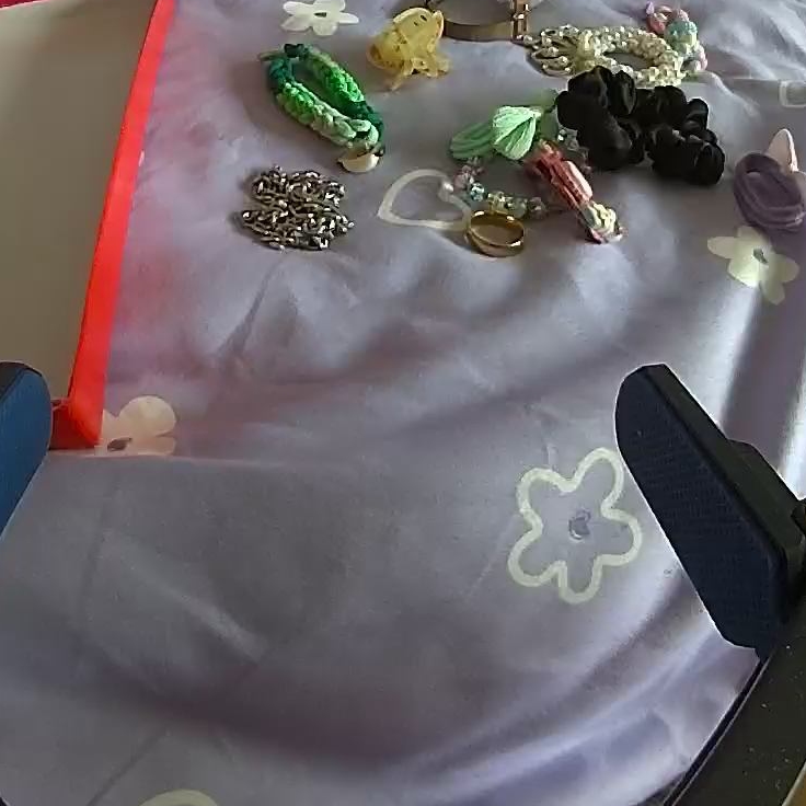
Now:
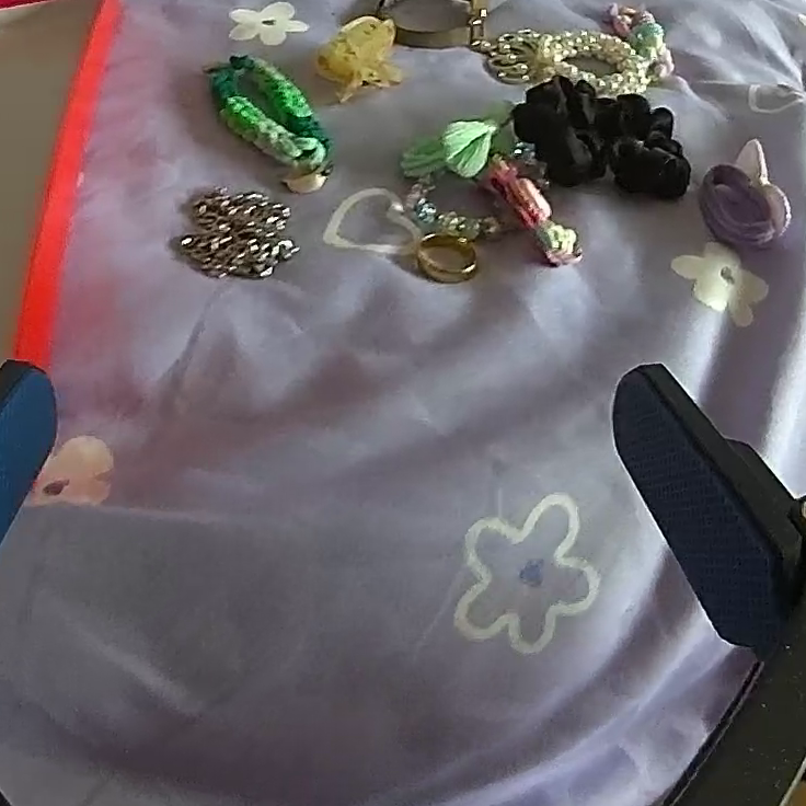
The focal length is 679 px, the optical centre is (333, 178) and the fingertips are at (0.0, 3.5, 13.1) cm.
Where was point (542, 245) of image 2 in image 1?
[586, 223]
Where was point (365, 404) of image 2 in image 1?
[419, 366]
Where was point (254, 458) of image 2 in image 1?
[314, 414]
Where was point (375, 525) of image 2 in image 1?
[431, 475]
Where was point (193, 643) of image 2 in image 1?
[256, 587]
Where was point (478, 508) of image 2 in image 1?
[529, 460]
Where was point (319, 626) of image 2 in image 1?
[377, 572]
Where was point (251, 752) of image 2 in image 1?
[308, 698]
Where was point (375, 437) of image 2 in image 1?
[429, 396]
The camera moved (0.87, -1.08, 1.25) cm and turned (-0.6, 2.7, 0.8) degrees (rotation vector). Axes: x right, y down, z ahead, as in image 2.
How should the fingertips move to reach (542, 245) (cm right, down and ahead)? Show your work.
Same point in image 1: (586, 223)
Lens distortion: small
With the camera's turn undone = (586, 223) rotated by (0.6, -2.7, -0.8) degrees = (551, 212)
Shift in y = 212 - 245 = -33 px
Pixels from centre = 212 - 178 = 34 px
Depth = (focal length * move down - pixels from centre * move ahead) / shift = (679 * (-1.08) - 34 * 1.25) / (-33) = (-733.32 - 42.5) / (-33) = -775.82 / (-33) = 23.5 cm
Right of the camera ~ 7.5 cm
Down from the camera ~ 2.4 cm
From the fingertips = (right, down, depth) - fingertips = (7.5, 2.4, 23.5) - (0.0, 3.5, 13.1) = (7.5, -1.1, 10.4) cm
Would the fingertips close on that exact spot? no
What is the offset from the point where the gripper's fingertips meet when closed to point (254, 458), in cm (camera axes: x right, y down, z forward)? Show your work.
Same point in image 1: (314, 414)
Lens distortion: too large to triangulate
Depth ~ 17.4 cm
Right of the camera ~ -2.2 cm
Down from the camera ~ 7.7 cm
From the fingertips = (right, down, depth) - fingertips = (-2.2, 7.7, 17.4) - (0.0, 3.5, 13.1) = (-2.2, 4.2, 4.3) cm
Would the fingertips close on that exact spot? no
